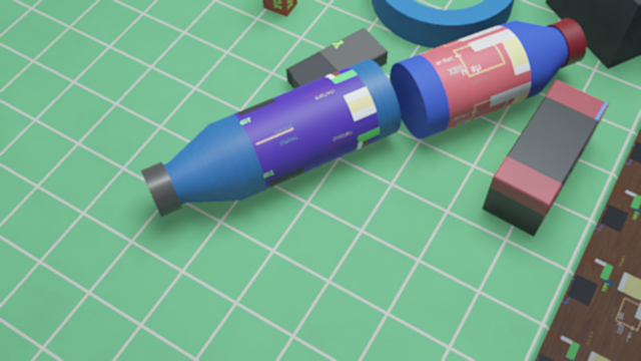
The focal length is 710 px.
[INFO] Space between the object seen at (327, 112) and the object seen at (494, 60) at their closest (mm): 12 millimeters
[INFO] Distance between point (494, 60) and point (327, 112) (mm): 109 millimeters
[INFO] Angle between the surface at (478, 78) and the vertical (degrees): 52°
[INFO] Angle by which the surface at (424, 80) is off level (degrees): 15°
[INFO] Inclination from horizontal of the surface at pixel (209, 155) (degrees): 26°
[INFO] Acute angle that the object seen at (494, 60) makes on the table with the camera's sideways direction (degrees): 24°
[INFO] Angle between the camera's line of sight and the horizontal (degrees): 58°
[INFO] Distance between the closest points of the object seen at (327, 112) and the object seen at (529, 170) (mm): 66 millimeters
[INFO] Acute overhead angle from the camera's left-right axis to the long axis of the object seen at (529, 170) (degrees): 56°
